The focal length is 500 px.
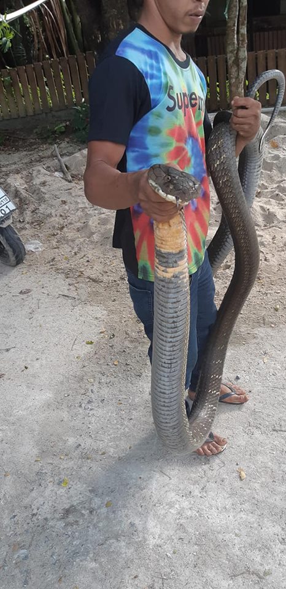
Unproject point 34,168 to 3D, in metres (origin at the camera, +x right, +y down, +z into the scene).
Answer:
(-1.21, -1.41, 5.55)

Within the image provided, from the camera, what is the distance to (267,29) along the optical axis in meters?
9.23

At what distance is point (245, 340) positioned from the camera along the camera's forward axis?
2.97 meters

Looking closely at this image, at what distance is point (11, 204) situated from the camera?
4008 mm

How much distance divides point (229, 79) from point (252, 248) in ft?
11.6

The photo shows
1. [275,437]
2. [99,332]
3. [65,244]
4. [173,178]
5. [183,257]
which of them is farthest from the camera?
[65,244]

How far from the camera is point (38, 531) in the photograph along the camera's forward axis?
6.65 ft

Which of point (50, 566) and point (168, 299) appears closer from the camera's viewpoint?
point (168, 299)

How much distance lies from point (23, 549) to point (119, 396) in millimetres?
921

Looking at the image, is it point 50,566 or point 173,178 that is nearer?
point 173,178

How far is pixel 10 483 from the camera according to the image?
2.27 meters

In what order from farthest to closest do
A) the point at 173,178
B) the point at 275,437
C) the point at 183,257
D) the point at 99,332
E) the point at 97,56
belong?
the point at 97,56, the point at 99,332, the point at 275,437, the point at 183,257, the point at 173,178

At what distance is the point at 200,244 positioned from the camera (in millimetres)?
1782

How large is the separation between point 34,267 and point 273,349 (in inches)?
83.6

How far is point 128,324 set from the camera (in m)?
3.24

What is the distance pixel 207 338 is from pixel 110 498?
2.71 ft

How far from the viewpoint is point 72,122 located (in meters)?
6.70

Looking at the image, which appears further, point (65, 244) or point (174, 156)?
point (65, 244)

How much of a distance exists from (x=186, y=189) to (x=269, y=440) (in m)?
1.56

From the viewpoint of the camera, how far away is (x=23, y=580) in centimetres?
186

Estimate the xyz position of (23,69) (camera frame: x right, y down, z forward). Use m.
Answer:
(-1.72, -3.24, 7.18)

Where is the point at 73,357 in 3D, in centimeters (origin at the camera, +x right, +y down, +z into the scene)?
(-42, 38, 304)

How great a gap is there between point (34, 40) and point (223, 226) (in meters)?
7.21
